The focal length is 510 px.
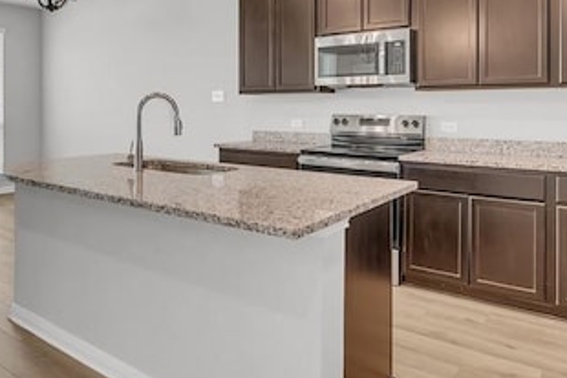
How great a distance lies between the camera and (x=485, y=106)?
4.03 m

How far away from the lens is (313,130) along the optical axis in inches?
189

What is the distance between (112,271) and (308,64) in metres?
2.70

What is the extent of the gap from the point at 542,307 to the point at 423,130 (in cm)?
145

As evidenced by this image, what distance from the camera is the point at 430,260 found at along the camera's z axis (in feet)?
12.5

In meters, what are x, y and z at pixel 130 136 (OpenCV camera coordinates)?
(-1.89, -0.66, 6.07)

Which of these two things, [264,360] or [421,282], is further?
[421,282]

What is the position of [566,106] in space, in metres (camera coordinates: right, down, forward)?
(1.84, -0.59, 3.77)

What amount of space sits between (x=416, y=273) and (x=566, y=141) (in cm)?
132

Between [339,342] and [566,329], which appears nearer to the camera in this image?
[339,342]

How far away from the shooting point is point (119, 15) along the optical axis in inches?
237

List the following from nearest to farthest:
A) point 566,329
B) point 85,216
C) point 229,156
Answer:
1. point 85,216
2. point 566,329
3. point 229,156

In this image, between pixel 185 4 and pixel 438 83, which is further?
pixel 185 4

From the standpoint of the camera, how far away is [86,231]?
247cm

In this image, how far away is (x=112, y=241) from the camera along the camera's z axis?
2.37 metres

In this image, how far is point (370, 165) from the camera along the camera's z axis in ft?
12.6

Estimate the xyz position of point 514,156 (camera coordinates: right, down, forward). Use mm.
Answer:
(1555, -267, 3887)

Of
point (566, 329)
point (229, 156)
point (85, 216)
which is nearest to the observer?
point (85, 216)

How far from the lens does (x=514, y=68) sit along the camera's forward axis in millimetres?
3631

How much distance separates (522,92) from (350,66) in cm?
120

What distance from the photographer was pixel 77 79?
658 cm

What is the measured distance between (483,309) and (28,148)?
6.21 metres

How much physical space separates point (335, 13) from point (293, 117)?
108cm
